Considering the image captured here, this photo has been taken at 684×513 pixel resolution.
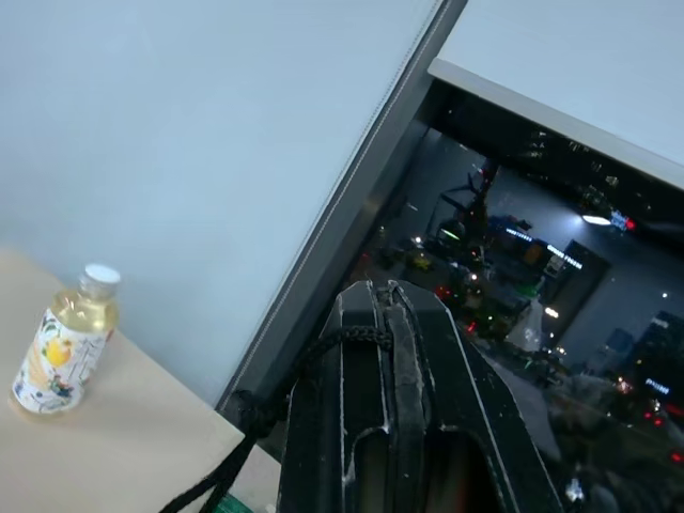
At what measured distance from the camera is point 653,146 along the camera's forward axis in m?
0.543

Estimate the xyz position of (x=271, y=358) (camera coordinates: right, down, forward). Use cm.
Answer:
(-11.3, 17.5, 72.9)

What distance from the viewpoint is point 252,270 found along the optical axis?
72.4 centimetres

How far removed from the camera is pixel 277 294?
71.8cm

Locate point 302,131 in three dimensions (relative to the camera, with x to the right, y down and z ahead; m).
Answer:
(-0.055, -0.201, 0.674)

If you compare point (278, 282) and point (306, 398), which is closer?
point (306, 398)

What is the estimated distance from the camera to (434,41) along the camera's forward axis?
60.2 cm

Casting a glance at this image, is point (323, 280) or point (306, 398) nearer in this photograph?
point (306, 398)

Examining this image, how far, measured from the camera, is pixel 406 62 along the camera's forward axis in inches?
24.06

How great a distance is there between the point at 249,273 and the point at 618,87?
60.9 centimetres

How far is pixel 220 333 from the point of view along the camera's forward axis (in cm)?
74.7

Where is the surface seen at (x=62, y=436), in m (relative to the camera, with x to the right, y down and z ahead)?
(-0.279, 0.181, 0.421)

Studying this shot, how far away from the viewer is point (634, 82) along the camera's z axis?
548 mm

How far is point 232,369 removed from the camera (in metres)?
0.745

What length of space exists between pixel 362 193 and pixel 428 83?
0.189m

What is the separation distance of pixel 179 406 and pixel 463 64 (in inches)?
23.99

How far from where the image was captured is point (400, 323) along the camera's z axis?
0.247 feet

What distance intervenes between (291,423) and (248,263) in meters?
0.681

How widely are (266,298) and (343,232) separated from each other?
0.178 m

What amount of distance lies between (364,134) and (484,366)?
0.615 meters
